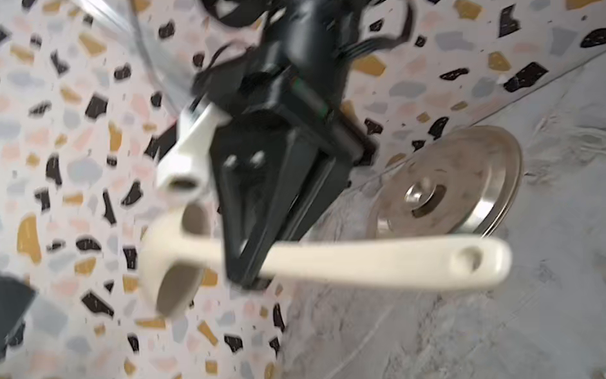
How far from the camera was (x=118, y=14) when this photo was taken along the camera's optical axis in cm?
83.9

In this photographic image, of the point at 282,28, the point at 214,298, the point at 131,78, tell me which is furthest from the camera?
the point at 131,78

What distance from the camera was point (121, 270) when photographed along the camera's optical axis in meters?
0.688

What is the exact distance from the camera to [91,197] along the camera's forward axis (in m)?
0.701

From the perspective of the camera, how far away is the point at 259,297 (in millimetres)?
850

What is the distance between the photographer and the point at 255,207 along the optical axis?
0.227 metres

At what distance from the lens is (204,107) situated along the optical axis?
0.791 feet

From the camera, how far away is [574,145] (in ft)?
1.946

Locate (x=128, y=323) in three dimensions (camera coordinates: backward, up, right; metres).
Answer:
(-0.662, -0.209, -0.290)

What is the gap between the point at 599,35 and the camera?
2.367ft

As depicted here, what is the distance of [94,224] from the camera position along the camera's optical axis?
0.686m

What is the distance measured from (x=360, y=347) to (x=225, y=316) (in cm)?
27.2

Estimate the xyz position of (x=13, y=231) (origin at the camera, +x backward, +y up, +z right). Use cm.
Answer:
(-59.8, -5.9, -44.7)

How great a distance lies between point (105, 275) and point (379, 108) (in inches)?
22.59

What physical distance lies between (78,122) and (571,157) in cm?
73.5

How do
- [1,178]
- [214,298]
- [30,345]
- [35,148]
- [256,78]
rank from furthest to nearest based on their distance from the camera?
1. [214,298]
2. [35,148]
3. [1,178]
4. [30,345]
5. [256,78]

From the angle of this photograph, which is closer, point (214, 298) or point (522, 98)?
point (522, 98)

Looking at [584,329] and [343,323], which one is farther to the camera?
[343,323]

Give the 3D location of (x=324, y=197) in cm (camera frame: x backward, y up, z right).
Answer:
(-22.7, -0.5, 0.9)

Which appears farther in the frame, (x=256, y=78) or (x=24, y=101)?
(x=24, y=101)

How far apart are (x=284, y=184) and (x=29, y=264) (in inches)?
22.61

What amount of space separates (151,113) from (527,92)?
63.6cm

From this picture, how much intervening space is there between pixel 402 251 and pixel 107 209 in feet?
2.158
